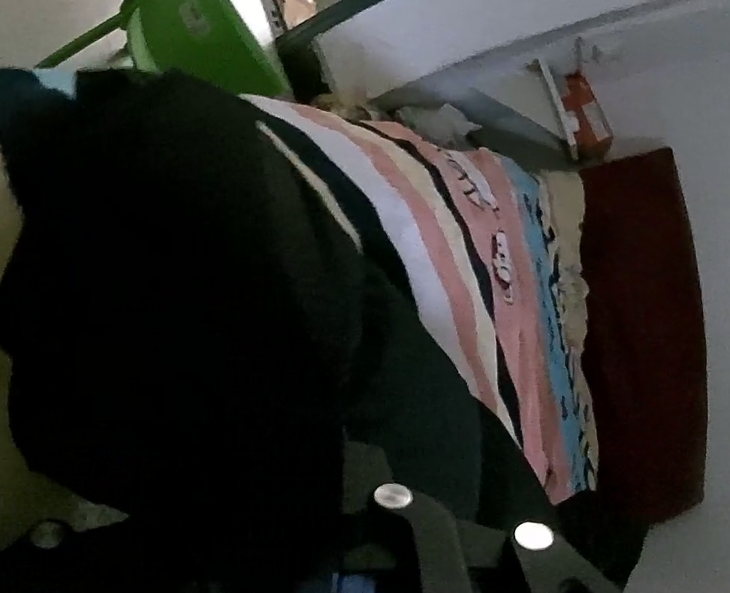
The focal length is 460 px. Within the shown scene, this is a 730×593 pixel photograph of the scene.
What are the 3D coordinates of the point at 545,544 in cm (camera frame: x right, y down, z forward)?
(3.4, 4.4, 7.1)

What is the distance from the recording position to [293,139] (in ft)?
0.869

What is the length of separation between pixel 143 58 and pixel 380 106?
77.3 centimetres

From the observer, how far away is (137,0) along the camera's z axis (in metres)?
0.438

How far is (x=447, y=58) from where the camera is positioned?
0.997 meters

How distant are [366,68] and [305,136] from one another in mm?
937

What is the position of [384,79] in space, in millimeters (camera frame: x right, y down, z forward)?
(64, -544, 1078)

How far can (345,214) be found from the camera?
0.251 m

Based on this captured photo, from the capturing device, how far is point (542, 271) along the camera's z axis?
1.085 m

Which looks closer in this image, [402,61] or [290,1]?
[402,61]

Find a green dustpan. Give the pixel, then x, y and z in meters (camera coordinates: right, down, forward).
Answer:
[194, 16], at (-0.165, -0.291, 0.389)

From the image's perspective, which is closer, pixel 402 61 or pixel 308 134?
pixel 308 134

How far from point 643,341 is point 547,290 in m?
0.675

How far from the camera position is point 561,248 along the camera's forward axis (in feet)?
4.420

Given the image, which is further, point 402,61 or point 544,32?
point 402,61

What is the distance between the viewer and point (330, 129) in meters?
0.316

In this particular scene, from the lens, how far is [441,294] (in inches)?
12.90

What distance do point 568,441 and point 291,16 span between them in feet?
4.886
